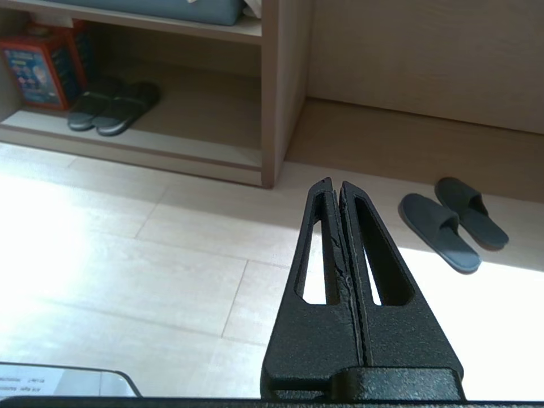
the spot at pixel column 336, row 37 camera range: 123cm
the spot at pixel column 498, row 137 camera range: 125cm
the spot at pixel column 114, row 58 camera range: 141cm
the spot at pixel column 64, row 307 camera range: 81cm
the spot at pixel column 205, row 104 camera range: 124cm
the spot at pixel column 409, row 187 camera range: 107cm
